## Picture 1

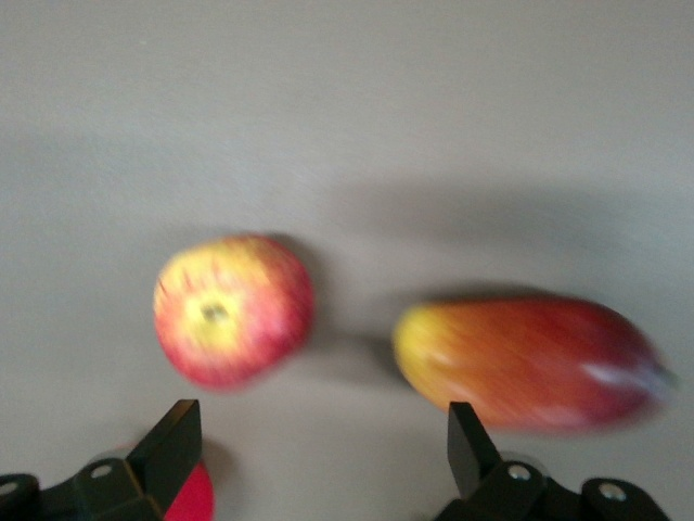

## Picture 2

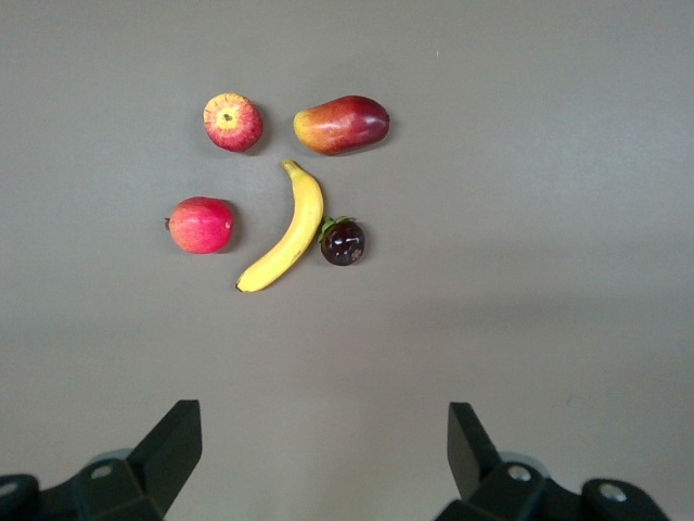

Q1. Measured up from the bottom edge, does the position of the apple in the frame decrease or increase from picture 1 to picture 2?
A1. Increase.

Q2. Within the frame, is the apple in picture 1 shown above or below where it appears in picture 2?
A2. Below.

